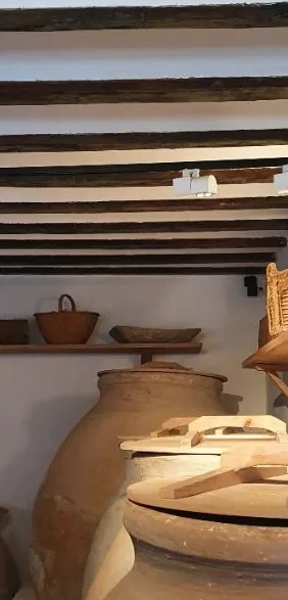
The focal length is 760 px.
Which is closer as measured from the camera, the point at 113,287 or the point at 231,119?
the point at 231,119

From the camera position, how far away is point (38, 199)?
3.05 m

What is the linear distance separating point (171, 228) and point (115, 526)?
5.74 feet

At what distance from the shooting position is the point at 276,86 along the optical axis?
6.51 feet

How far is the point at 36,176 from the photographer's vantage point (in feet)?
8.97

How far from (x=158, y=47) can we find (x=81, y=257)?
2.13m

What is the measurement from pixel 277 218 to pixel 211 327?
0.96 metres

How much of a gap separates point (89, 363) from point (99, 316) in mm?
262

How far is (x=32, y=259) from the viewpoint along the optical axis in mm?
3968

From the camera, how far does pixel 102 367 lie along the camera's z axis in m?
4.12

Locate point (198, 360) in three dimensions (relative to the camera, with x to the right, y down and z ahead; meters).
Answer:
(0.30, 0.33, 4.14)

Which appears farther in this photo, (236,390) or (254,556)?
(236,390)

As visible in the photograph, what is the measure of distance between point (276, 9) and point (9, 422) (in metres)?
2.98

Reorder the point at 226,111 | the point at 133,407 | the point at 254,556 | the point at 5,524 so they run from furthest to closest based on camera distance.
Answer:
the point at 5,524, the point at 133,407, the point at 226,111, the point at 254,556

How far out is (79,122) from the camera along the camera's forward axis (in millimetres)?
2302

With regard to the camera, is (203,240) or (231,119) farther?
(203,240)

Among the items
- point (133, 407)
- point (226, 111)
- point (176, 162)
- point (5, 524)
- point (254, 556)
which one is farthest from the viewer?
point (5, 524)

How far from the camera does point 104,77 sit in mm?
1966

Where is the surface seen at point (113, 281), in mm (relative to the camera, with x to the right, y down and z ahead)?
(-168, -102, 4256)

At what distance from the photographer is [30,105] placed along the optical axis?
7.25 feet

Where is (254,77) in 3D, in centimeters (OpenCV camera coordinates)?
(28, -57, 197)

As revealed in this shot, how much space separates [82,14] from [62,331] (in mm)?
2458

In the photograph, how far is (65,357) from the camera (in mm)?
4148
